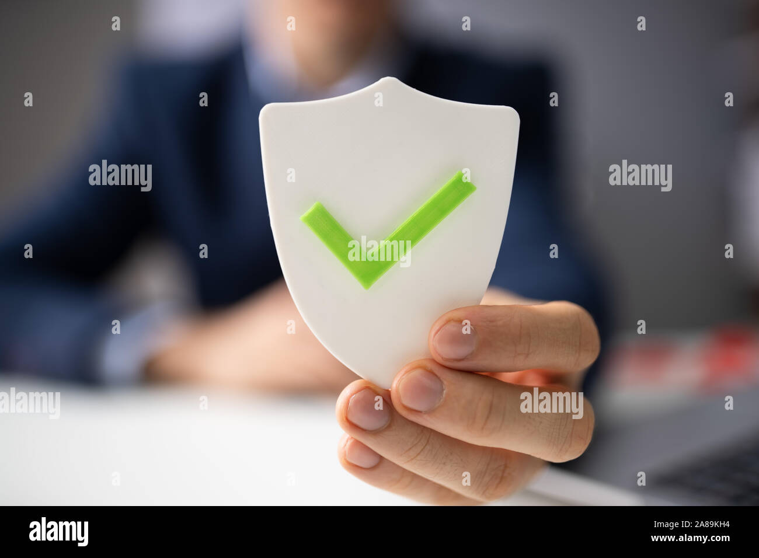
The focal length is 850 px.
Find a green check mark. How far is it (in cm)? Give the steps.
Position in the image: (397, 235)
Opposite edges: (328, 247), (475, 188)
Apparent size = sqrt((475 - 328)**2 + (247 - 188)**2) = 158 px
Real size ~ 4.2 cm
Distance = focal length * real size / apparent size = 850 * 4.2 / 158 = 22.6 cm
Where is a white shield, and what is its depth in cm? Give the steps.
Position in the image: (382, 196)
Opposite edges: (361, 373), (407, 86)
Apparent size = sqrt((407 - 361)**2 + (373 - 86)**2) = 291 px
Real size ~ 7.7 cm
Distance = focal length * real size / apparent size = 850 * 7.7 / 291 = 22.5 cm
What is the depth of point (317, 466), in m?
0.303
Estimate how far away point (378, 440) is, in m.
0.229
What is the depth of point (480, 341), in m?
0.221
